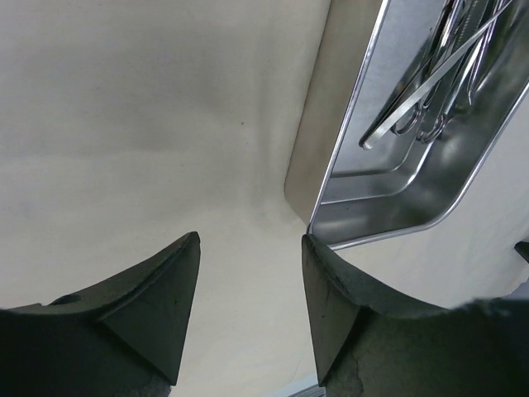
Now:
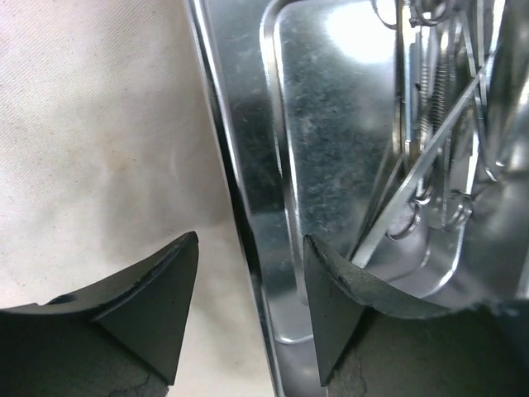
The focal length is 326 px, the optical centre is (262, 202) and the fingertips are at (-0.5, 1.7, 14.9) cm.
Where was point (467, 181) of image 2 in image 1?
[449, 104]
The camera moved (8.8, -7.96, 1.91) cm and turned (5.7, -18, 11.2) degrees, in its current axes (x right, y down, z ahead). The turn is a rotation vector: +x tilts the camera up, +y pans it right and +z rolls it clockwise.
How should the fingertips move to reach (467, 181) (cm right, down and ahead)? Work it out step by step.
Same point in image 1: (449, 104)
Lens distortion: small
Corrected for the turn = (449, 104) rotated by (-5.7, 18, -11.2) degrees = (582, 64)
Shift in y = 64 - 181 = -117 px
Pixels from centre = 64 - 202 = -138 px
Depth = (focal length · move down - pixels from centre · move ahead) / shift = (326 · (-7.96) - (-138) · 1.91) / (-117) = (-2594.96 - (-263.58)) / (-117) = -2331.38 / (-117) = 19.9 cm
Right of the camera ≈ 12.7 cm
Down from the camera ≈ -1.3 cm
From the fingertips = (right, down, depth) - fingertips = (12.7, -1.3, 19.9) - (-0.5, 1.7, 14.9) = (13.2, -3.0, 5.0) cm
Between the fingers? no
